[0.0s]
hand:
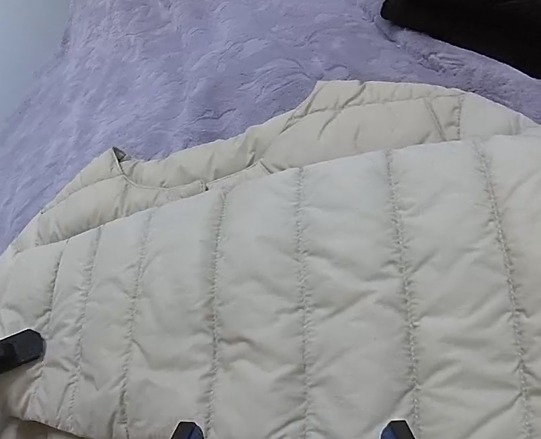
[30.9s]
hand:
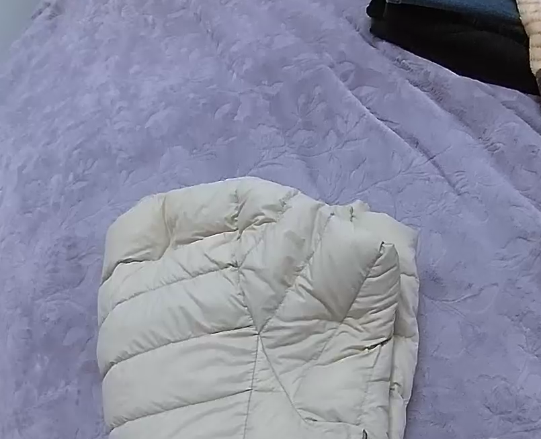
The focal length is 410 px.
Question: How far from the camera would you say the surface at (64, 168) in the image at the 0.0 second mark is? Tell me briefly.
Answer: Looks like 45.7 cm.

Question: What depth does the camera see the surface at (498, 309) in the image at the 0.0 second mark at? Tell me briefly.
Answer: Close to 12.7 cm.

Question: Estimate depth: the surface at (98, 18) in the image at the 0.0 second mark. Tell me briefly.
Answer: Somewhere near 66.3 cm.

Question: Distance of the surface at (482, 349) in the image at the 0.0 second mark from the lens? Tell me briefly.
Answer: Close to 12.4 cm.

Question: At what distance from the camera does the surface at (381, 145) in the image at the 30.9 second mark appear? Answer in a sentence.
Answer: The camera is 42.0 cm from the surface at (381, 145) in the image at the 30.9 second mark.

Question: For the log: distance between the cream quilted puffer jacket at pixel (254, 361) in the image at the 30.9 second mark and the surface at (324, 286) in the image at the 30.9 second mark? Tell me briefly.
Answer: Estimated: 6.7 cm.

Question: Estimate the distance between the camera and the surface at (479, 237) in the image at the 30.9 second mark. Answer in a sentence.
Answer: I'd estimate 33.8 cm.

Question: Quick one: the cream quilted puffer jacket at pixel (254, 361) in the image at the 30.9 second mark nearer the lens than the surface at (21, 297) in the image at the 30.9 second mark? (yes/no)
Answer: Yes

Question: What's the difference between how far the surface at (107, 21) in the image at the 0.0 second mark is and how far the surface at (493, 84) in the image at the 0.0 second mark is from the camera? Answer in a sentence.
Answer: My estimate is 40.6 cm.

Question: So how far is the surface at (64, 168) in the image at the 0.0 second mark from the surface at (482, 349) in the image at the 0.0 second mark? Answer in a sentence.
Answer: That's roughly 47.4 cm.

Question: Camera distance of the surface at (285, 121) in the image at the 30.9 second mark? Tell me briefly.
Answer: Somewhere near 47.4 cm.

